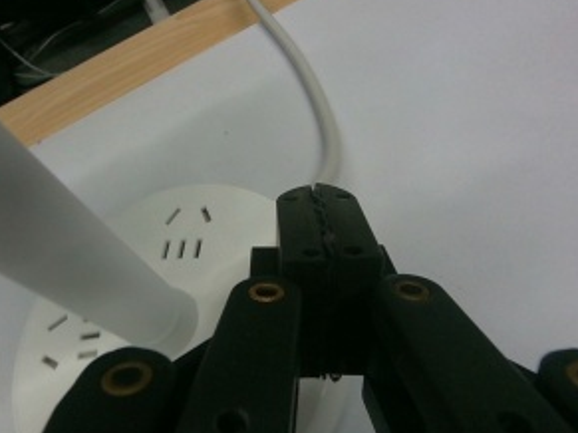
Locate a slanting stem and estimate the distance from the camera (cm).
(0, 197), 7 centimeters

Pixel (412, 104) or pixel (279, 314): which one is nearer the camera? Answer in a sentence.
Pixel (412, 104) and pixel (279, 314) differ in depth, and the closer of them is pixel (279, 314).

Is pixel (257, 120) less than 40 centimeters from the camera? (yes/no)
Yes

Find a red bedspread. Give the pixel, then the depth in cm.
I don't see the red bedspread anywhere in the frame.

